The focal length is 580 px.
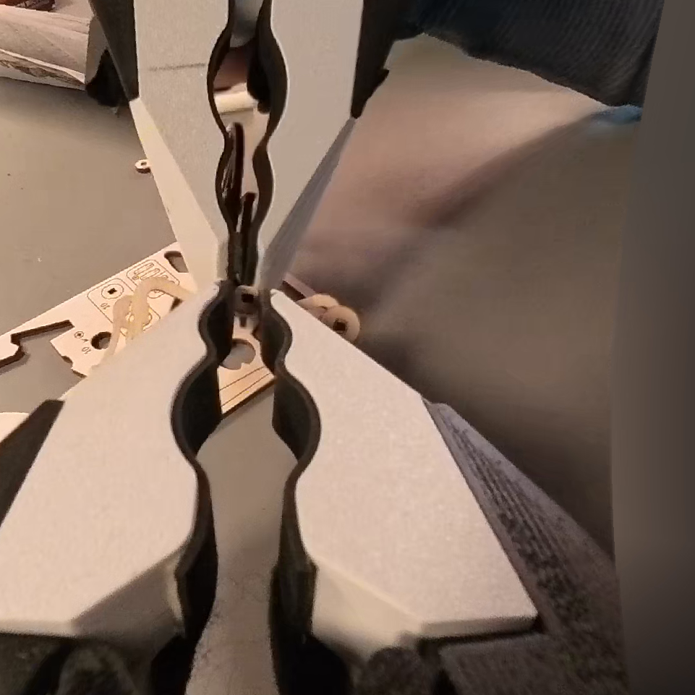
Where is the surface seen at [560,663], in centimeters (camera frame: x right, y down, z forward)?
(2.1, 3.3, 6.5)

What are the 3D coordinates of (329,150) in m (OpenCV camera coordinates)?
(-0.007, -0.054, 0.160)

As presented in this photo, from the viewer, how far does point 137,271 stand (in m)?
0.24

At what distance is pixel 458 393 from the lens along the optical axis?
214 mm

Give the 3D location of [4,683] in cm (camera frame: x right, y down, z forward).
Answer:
(-3.5, 3.4, 5.3)

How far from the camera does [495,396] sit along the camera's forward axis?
214 mm

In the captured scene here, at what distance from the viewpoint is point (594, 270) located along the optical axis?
0.852 feet

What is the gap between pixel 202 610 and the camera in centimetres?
13.9

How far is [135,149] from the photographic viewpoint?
1.028ft

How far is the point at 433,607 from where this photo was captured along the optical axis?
0.07 metres

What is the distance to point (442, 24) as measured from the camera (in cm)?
26.3

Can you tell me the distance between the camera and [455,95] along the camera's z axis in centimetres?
35.7

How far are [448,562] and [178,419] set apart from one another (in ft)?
0.15
